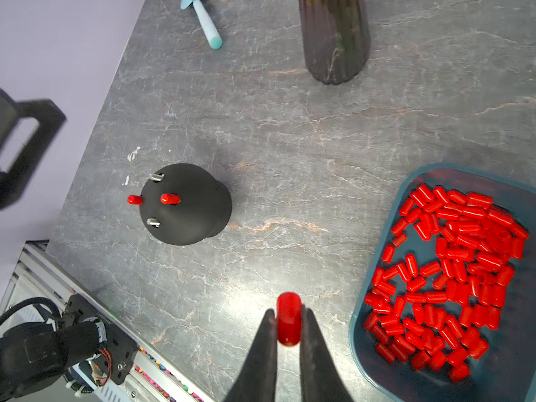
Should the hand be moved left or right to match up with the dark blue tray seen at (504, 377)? right
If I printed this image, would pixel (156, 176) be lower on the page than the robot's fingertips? no
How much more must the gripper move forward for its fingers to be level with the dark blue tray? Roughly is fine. 71 mm
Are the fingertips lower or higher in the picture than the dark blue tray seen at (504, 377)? higher
